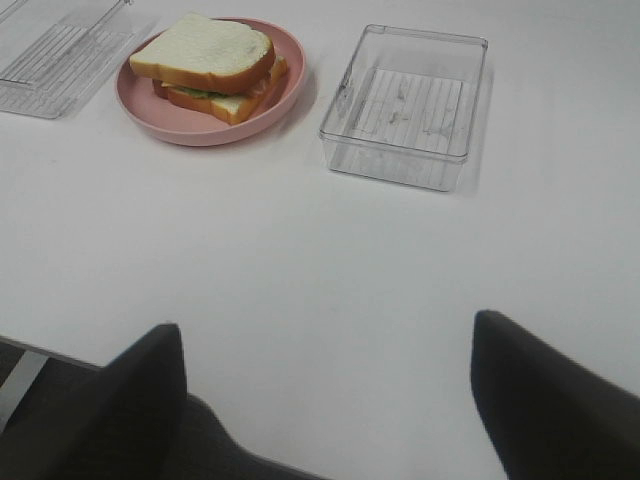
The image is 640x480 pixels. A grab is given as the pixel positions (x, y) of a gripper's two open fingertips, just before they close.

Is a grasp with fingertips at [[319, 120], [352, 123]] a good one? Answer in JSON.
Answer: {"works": true}

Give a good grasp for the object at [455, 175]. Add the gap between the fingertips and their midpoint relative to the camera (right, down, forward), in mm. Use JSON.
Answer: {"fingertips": [[308, 125], [358, 133]], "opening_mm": 51, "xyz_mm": [13, -90, 493]}

